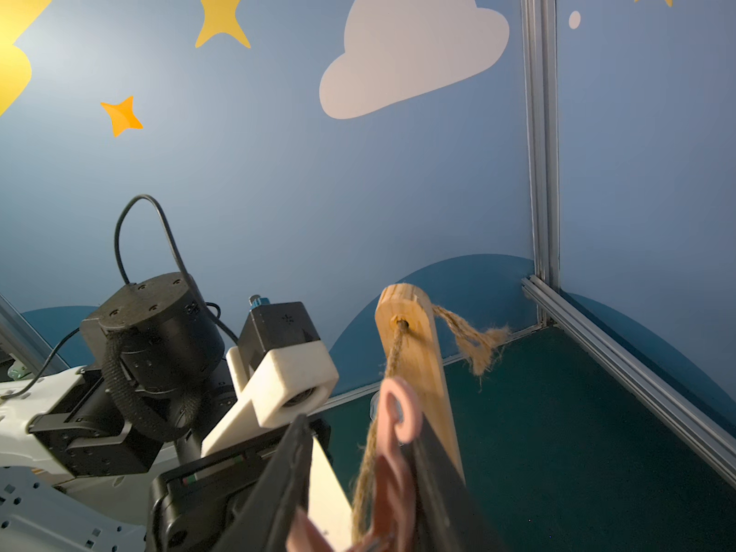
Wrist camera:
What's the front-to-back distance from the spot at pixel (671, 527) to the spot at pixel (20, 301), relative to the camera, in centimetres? 10.7
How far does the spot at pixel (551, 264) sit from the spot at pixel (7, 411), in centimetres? 77.0
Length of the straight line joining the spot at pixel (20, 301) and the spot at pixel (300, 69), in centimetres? 62.6
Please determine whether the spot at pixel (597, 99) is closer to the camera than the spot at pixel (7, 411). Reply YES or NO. NO
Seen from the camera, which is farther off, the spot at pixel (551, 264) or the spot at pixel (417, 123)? spot at pixel (551, 264)
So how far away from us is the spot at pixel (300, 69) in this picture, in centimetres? 43.8
